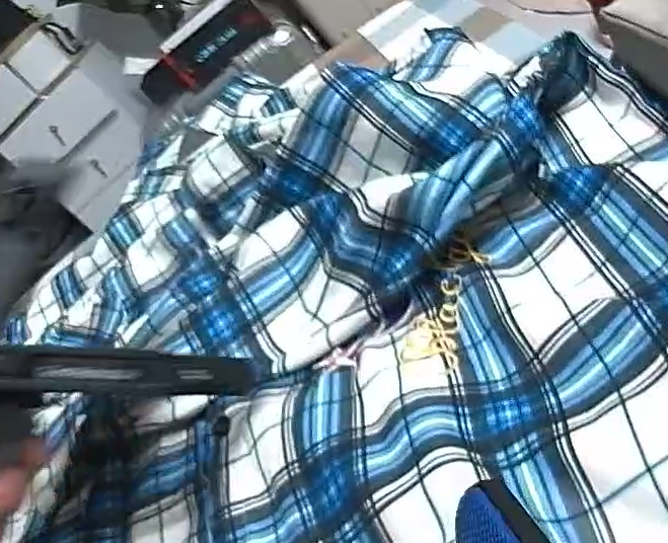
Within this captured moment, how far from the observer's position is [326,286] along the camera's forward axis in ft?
1.018

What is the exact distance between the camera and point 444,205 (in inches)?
10.67

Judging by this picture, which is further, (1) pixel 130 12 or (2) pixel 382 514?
(1) pixel 130 12

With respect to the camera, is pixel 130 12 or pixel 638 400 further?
pixel 130 12

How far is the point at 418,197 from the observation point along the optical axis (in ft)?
0.901

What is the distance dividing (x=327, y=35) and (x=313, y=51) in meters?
0.190

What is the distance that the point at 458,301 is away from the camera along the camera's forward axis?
0.265 meters

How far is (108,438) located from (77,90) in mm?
1430

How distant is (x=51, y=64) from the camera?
4.922ft

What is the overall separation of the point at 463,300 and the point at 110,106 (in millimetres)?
1498

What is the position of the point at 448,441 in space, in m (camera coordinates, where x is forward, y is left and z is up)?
(0.200, -0.039, -0.055)

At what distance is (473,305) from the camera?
0.838ft

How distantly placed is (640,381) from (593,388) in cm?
1.8

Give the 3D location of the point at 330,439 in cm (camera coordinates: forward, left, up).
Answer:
(23.6, 0.0, -6.4)

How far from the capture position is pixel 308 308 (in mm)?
311

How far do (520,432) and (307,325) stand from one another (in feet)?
0.442

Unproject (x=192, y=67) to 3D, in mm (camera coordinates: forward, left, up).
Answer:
(1320, 301, 457)

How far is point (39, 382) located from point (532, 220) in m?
0.219

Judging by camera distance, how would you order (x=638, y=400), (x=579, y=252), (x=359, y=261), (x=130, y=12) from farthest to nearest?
(x=130, y=12) → (x=359, y=261) → (x=579, y=252) → (x=638, y=400)

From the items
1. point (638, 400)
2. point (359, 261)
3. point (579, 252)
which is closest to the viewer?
point (638, 400)

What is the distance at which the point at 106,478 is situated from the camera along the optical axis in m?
0.316

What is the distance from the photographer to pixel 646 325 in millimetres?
184

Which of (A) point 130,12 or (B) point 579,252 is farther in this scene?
(A) point 130,12
